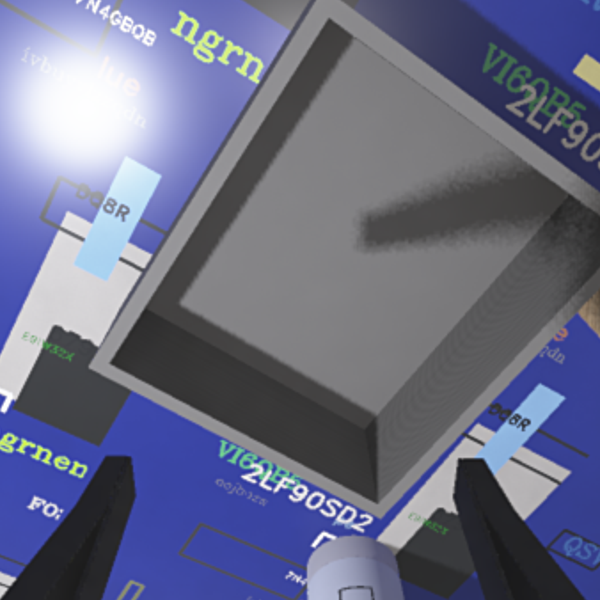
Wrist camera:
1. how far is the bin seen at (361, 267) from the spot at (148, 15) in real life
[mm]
135
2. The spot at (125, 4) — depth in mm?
235
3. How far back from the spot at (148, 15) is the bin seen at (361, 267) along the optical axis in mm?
45
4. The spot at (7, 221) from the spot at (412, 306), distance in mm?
185
